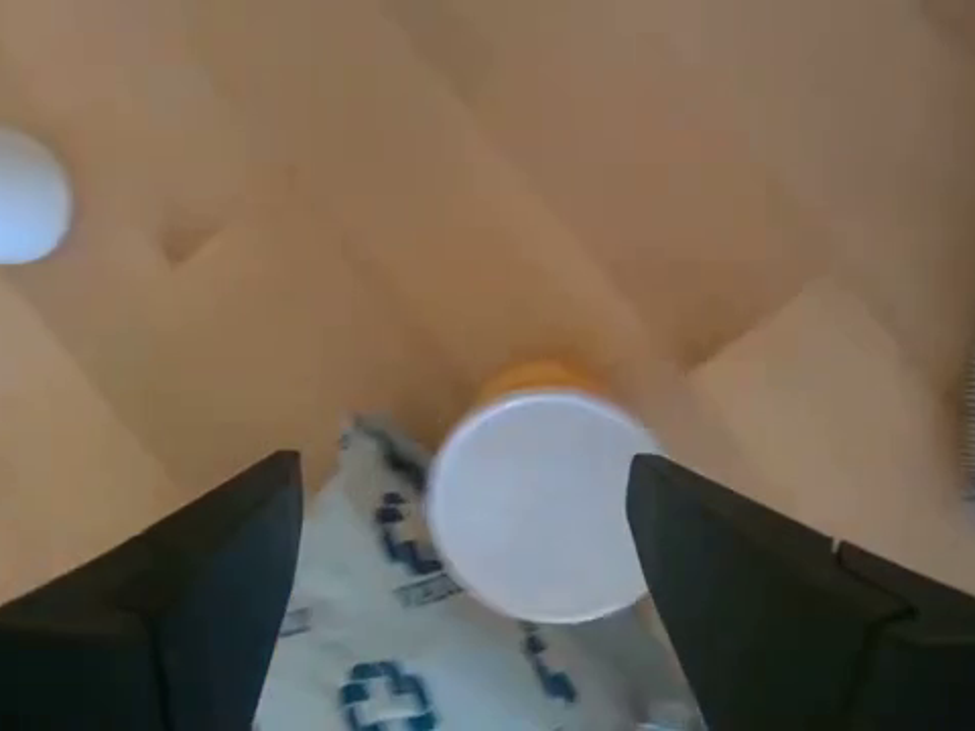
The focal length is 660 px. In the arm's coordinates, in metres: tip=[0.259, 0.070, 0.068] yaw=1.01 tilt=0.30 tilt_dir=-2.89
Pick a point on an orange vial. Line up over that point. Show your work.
Orange vial: at (539, 504)
Spot straight below the gripper: (476, 464)
Offset right in the image ~ 0.011 m
Offset up in the image ~ -0.006 m
Image right, in the arm's axes = (cos(yaw), sin(yaw)) = (cos(1.01), sin(1.01)) = (0.532, 0.847)
Image up, in the arm's axes = (-sin(yaw), cos(yaw)) = (-0.847, 0.532)
Move = offset right * image right + offset up * image up = 0.011 * (0.532, 0.847) + (-0.006) * (-0.847, 0.532) = (0.011, 0.006) m
New position = tip + move = (0.259, 0.070) + (0.011, 0.006) = (0.270, 0.076) m
Distance to move = sqrt(0.011**2 + 0.006**2) = 0.013 m
Already lined up (within 0.02 m)? 0.013 < 0.02, so yes
